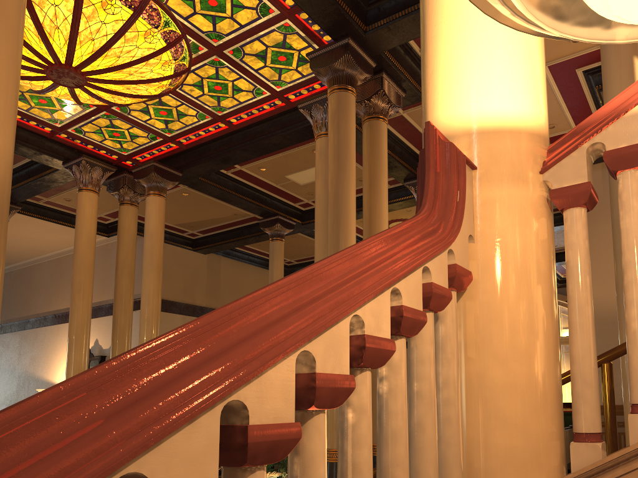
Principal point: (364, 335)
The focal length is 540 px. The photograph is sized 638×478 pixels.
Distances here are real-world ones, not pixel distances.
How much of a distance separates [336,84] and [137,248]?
9.76 metres

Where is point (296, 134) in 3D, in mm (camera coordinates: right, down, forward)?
(-1132, -3334, 8991)

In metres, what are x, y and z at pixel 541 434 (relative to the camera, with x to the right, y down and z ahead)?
(0.43, 0.24, 1.28)

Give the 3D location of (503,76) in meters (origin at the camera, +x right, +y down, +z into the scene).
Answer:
(0.35, -0.66, 1.38)

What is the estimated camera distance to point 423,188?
1306 millimetres

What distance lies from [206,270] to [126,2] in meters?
10.2

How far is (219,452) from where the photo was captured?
0.66m

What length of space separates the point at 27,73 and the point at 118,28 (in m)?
1.51

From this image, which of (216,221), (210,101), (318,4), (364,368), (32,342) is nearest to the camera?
(364,368)

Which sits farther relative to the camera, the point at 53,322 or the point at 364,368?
the point at 53,322

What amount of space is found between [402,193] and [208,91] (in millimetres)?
5010

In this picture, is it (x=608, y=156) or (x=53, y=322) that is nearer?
(x=608, y=156)

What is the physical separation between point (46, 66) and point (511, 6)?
304 inches

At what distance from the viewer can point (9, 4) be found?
133 inches

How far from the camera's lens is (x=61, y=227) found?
1460 cm

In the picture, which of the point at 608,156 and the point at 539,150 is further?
the point at 539,150

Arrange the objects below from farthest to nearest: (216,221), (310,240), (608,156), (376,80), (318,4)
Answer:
(310,240), (216,221), (376,80), (318,4), (608,156)

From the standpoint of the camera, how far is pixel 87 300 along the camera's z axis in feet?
31.4

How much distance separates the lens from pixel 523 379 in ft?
4.23

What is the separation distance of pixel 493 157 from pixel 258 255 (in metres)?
16.3

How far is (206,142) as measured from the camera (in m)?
9.73

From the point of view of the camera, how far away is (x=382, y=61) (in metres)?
7.11

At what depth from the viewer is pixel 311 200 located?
1263 centimetres
